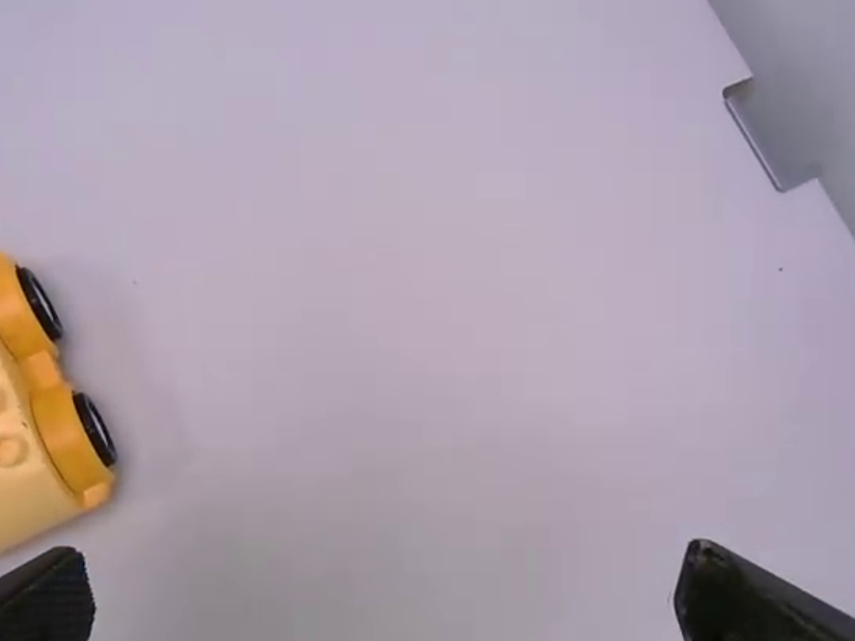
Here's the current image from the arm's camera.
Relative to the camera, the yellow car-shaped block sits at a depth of seventeen centimetres.
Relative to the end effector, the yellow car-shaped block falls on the left.
